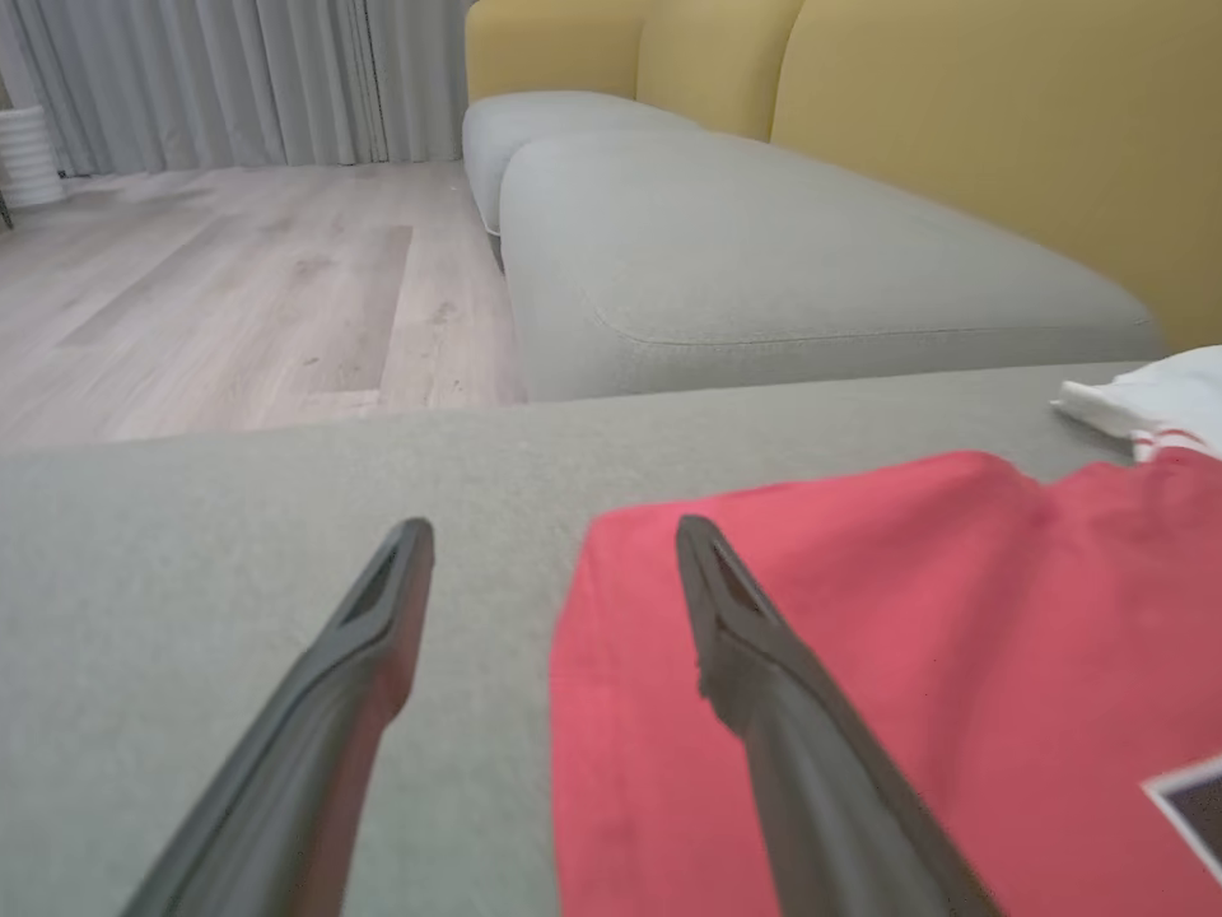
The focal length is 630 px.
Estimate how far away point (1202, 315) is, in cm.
56.5
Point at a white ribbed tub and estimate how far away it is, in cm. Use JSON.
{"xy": [24, 154], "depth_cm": 228.4}
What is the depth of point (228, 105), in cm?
289.4
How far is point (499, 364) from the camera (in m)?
1.19
